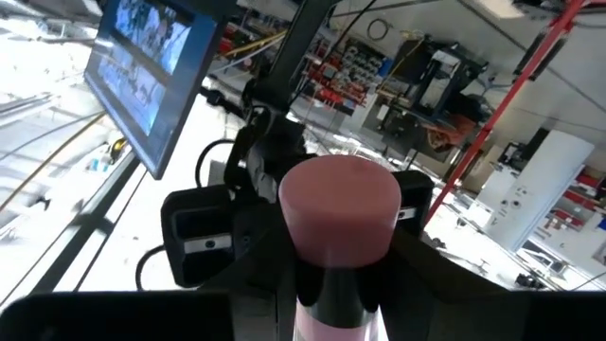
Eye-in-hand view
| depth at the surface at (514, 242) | 5.34 m. |
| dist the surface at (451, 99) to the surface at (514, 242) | 3.15 m. |
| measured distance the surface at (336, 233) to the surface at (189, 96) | 0.71 m. |
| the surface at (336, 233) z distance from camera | 0.07 m. |
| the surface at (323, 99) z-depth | 6.35 m. |
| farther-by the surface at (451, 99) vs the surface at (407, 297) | 3.86 m. |
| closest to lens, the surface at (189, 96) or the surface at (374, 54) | The surface at (189, 96). |
